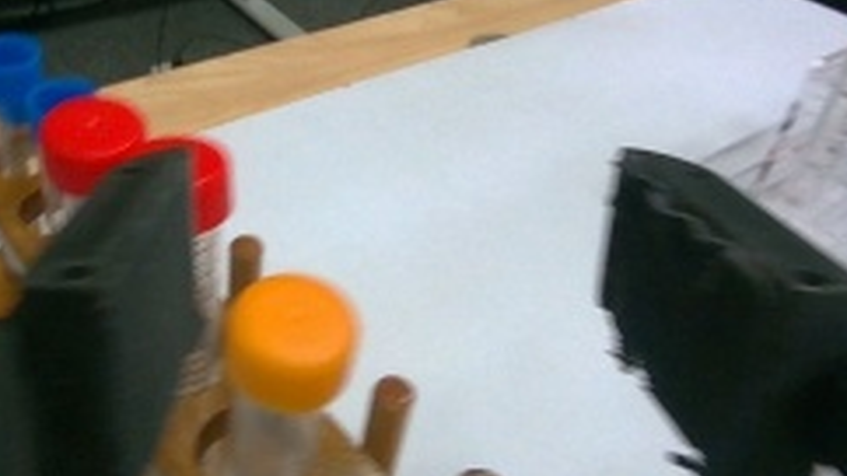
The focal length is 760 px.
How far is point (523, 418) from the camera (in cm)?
26.2
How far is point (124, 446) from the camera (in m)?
0.075
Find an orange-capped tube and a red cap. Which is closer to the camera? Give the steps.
Orange-capped tube: at (288, 320), depth ≈ 12.4 cm
Red cap: at (92, 131), depth ≈ 15.0 cm
Compare the depths: 12.4 < 15.0
Answer: orange-capped tube
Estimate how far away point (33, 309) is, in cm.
7.0
